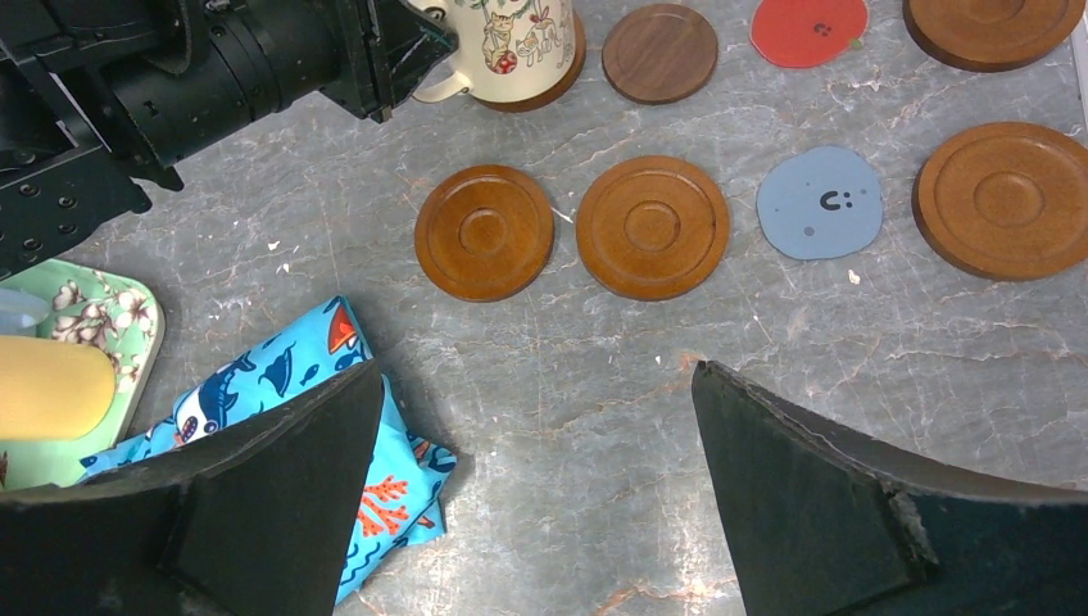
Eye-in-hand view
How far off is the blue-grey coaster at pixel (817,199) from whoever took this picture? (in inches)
About 15.4 inches.
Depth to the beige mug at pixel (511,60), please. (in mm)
About 395 millimeters.
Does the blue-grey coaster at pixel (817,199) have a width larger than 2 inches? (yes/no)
Yes.
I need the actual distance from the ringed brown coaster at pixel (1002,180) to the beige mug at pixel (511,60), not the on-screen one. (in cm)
About 34.2 centimeters.
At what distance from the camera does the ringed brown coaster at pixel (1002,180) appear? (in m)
About 0.365 meters.
